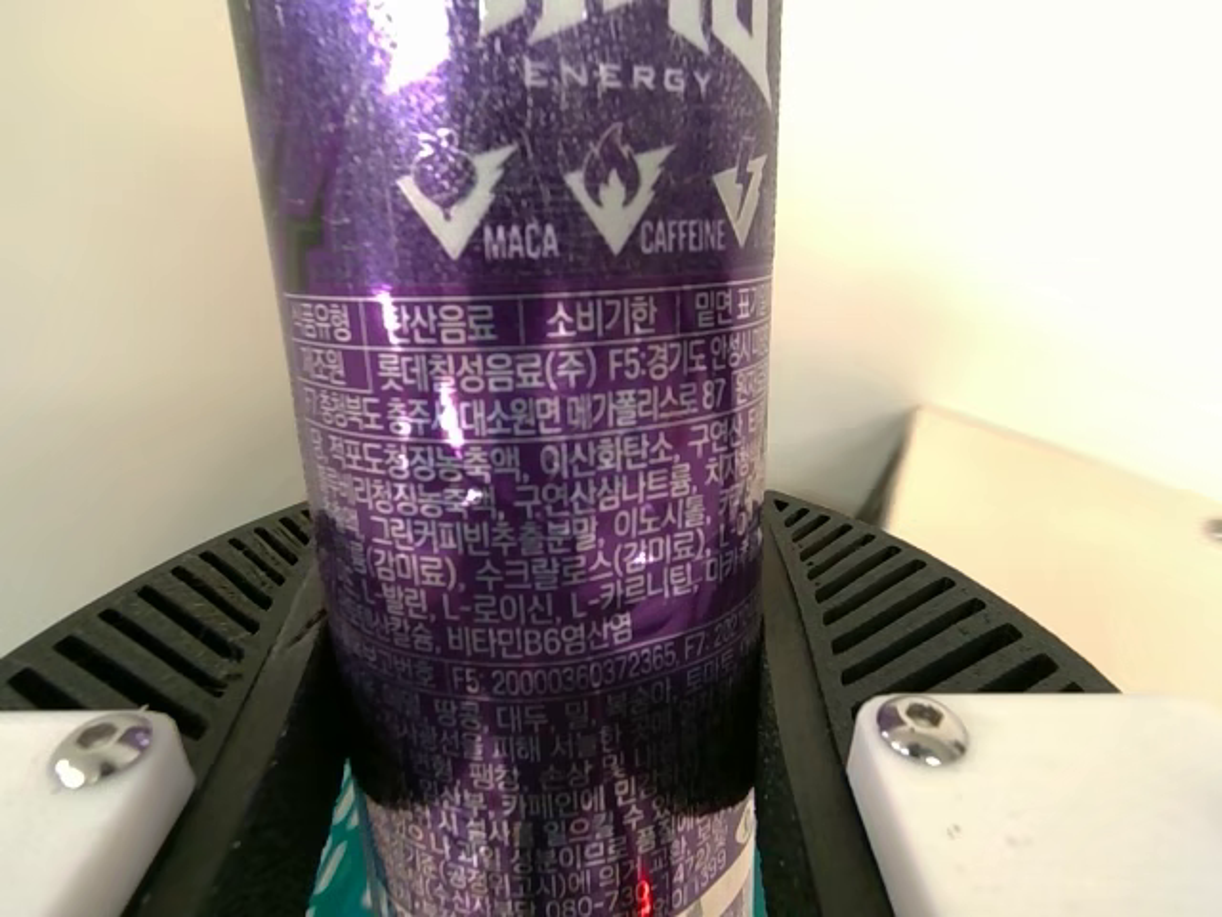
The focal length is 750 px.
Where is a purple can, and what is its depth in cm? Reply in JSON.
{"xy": [520, 195], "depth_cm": 6.6}
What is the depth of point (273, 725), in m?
0.076
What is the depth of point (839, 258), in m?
0.378
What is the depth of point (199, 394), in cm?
38.6
